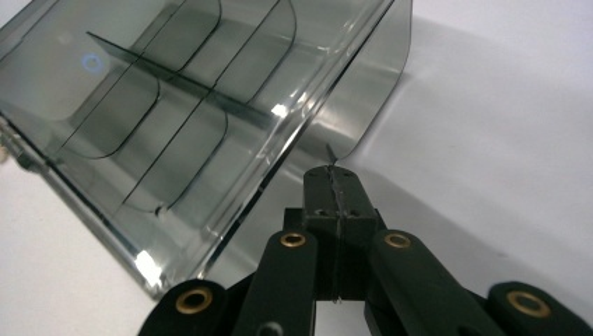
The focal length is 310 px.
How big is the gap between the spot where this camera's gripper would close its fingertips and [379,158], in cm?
3.0

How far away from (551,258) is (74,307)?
19.3cm

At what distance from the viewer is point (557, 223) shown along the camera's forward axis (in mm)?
96

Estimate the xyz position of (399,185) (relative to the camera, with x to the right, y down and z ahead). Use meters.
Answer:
(0.040, 0.007, 0.117)

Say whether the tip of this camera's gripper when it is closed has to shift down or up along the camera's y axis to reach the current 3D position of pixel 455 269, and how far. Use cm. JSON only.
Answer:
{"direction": "down", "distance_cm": 2.7}

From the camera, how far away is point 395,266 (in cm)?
6.0

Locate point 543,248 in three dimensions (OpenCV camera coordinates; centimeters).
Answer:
(7.8, 2.5, 9.5)

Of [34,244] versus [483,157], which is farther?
[34,244]

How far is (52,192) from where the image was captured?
179mm

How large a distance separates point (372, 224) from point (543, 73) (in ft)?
0.335

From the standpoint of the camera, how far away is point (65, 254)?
158mm

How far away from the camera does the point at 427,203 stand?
0.111 metres

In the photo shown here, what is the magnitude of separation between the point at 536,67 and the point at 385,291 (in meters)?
0.116

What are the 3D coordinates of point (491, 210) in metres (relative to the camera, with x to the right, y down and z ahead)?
(0.067, 0.015, 0.104)

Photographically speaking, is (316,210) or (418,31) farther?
(418,31)

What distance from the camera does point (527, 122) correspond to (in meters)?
0.111

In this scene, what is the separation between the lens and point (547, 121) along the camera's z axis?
109 mm

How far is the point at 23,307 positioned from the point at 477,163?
0.220m

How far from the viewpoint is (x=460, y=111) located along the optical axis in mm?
121

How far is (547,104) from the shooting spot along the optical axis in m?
0.112

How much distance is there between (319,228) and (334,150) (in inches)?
1.92

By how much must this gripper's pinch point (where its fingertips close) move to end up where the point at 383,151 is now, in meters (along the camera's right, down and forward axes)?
(0.027, -0.013, 0.012)

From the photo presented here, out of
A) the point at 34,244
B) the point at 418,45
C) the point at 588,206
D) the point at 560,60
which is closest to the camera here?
the point at 588,206

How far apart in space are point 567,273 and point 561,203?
0.022 m

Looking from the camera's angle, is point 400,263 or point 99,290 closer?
point 400,263

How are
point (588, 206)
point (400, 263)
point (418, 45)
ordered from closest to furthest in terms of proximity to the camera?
1. point (400, 263)
2. point (588, 206)
3. point (418, 45)

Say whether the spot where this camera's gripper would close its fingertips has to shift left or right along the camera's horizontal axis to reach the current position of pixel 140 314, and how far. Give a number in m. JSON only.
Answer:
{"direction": "left", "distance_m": 0.072}
